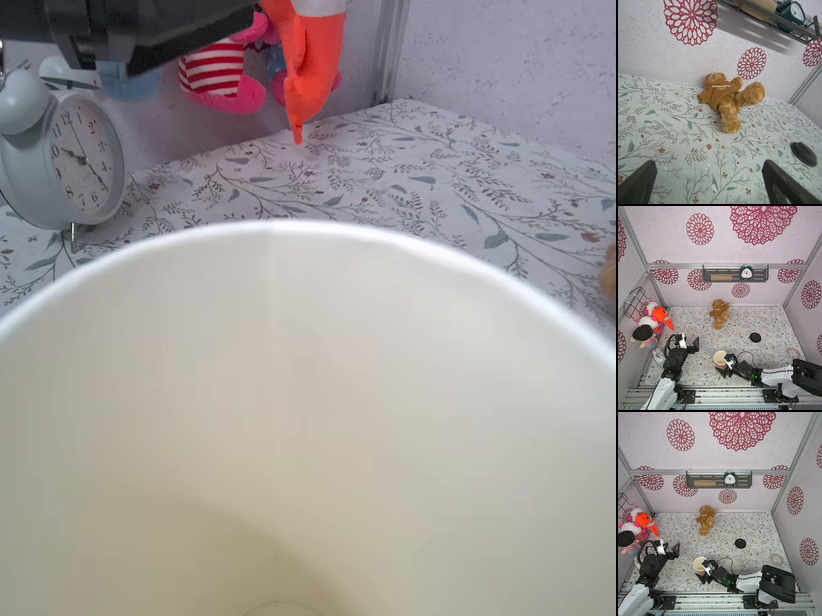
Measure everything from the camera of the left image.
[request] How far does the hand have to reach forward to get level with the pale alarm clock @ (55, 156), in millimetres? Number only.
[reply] 311
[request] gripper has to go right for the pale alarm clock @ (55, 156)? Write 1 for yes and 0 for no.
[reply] 0
